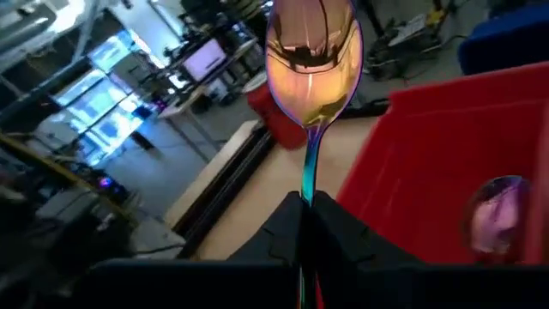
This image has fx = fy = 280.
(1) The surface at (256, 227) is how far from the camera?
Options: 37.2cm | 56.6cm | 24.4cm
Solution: 37.2cm
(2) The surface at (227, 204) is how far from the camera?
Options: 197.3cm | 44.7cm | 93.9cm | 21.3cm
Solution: 44.7cm
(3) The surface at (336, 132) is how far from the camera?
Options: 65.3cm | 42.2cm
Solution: 42.2cm
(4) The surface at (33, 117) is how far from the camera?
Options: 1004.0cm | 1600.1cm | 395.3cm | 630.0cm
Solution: 395.3cm
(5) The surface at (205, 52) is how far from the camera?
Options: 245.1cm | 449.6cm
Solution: 245.1cm
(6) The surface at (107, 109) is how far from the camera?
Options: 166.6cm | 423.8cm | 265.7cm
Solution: 423.8cm
